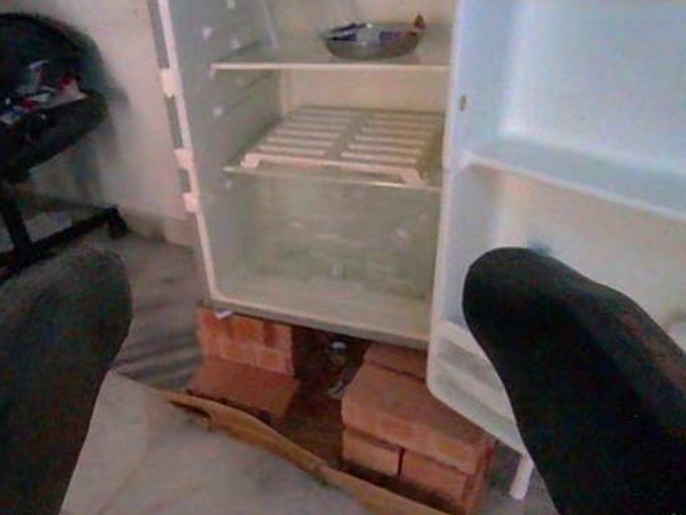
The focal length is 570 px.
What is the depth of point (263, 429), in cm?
97.8
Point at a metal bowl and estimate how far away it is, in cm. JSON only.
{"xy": [372, 42], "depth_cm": 78.3}
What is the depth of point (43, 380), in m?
0.072
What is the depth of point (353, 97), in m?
1.049
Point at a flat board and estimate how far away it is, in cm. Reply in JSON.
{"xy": [291, 447], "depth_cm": 95.8}
